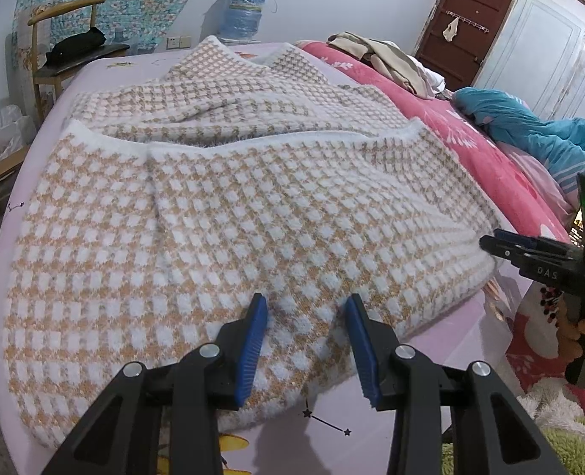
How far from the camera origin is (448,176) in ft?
0.83

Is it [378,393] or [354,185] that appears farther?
[354,185]

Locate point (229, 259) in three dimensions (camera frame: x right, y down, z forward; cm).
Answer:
(-3.3, 1.2, 13.2)

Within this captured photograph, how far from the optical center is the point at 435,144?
0.869 feet

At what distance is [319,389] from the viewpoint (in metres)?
0.11

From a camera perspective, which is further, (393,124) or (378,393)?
(393,124)

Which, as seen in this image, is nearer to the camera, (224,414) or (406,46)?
(224,414)

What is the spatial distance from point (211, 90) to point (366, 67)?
0.49 m

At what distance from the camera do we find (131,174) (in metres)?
0.14

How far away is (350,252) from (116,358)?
0.412 ft

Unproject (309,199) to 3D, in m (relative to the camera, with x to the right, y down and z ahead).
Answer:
(0.010, -0.023, 0.158)

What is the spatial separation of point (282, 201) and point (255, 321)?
8.0 centimetres

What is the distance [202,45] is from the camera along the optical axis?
0.30 metres

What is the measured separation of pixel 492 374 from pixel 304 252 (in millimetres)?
102

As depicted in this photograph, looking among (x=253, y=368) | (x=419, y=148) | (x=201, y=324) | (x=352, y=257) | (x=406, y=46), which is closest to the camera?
(x=253, y=368)

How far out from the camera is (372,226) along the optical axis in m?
0.15

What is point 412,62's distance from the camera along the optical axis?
55.7cm

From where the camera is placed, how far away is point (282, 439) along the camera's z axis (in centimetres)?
9.9

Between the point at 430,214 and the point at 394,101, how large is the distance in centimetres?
38.5

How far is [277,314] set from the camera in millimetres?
117

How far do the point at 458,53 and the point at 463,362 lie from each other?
10.097ft

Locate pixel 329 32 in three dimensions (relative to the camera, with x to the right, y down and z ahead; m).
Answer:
(0.281, -1.659, 1.603)

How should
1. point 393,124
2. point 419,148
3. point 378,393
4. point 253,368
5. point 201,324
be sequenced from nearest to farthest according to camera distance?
point 378,393, point 253,368, point 201,324, point 419,148, point 393,124
